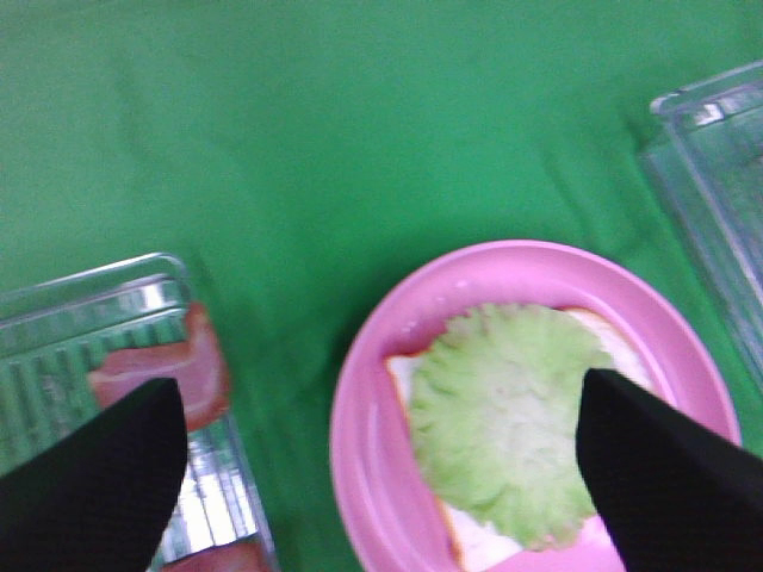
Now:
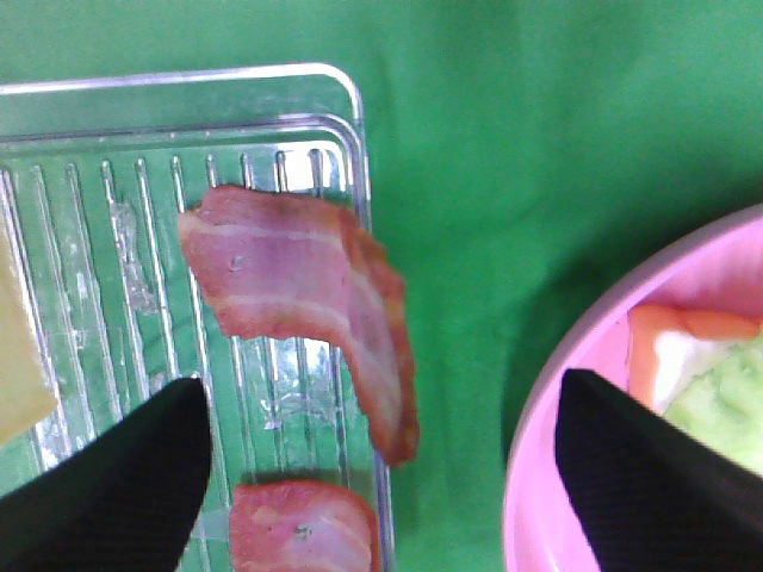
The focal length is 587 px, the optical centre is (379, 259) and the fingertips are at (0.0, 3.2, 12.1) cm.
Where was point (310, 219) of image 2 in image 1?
[176, 355]
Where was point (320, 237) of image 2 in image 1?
[183, 364]
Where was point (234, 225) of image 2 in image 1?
[127, 372]
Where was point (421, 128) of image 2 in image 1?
[231, 289]
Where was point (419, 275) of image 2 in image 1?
[253, 377]
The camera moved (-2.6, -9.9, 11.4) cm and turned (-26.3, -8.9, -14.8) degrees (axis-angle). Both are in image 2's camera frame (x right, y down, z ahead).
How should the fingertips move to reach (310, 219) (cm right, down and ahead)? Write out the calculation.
In image 1: (176, 355)
Lens distortion: small
With the camera's turn undone = (176, 355) rotated by (26.3, 8.9, 14.8) degrees = (285, 39)
Parallax in y = 39 - 219 = -180 px
Pixels from centre = 39 - 259 = -220 px
Depth = (focal length × move down - pixels from centre × move ahead) / parallax = (587 × (-9.9) - (-220) × 11.4) / (-180) = (-5811.3 - (-2508)) / (-180) = -3303.3 / (-180) = 18.4 cm
Right of the camera = (x - centre x) × depth / focal length = (310 - 379) × 18.4 / 587 = -2.2 cm
Down from the camera = (y - centre y) × depth / focal length = (219 - 259) × 18.4 / 587 = -1.3 cm
Offset = (right, down, depth) - fingertips = (-2.2, -1.3, 18.4) - (0.0, 3.2, 12.1) = (-2.2, -4.5, 6.3) cm
If I closed now, would that point be between the fingertips? no
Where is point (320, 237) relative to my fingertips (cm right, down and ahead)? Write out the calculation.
In image 1: (183, 364)
Lens distortion: small
With the camera's turn undone = (183, 364) rotated by (26.3, 8.9, 14.8) degrees = (290, 50)
Parallax in y = 50 - 237 = -187 px
Pixels from centre = 50 - 259 = -209 px
Depth = (focal length × move down - pixels from centre × move ahead) / parallax = (587 × (-9.9) - (-209) × 11.4) / (-187) = (-5811.3 - (-2382.6)) / (-187) = -3428.7 / (-187) = 18.3 cm
Right of the camera = (x - centre x) × depth / focal length = (320 - 379) × 18.3 / 587 = -1.8 cm
Down from the camera = (y - centre y) × depth / focal length = (237 - 259) × 18.3 / 587 = -0.7 cm
Offset = (right, down, depth) - fingertips = (-1.8, -0.7, 18.3) - (0.0, 3.2, 12.1) = (-1.8, -3.9, 6.2) cm
If I closed now, would that point be between the fingertips? no
